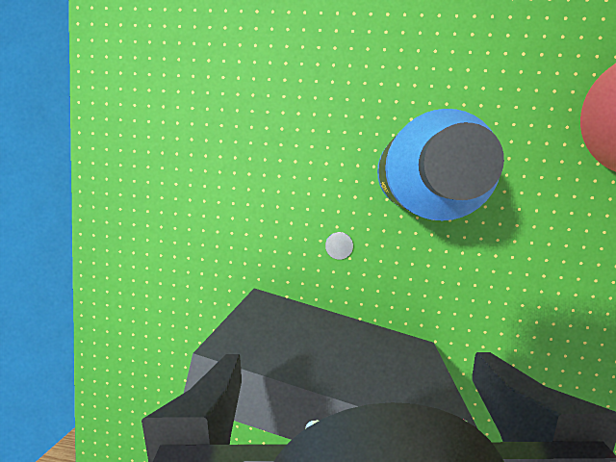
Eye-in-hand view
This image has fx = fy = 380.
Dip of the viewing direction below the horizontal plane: 80 degrees
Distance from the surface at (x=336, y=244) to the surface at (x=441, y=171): 0.123 meters
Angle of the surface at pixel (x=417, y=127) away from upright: 32 degrees
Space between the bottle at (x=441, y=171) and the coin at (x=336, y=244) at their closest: 0.037 meters
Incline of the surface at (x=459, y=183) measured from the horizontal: 0 degrees
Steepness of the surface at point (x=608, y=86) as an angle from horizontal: 83 degrees
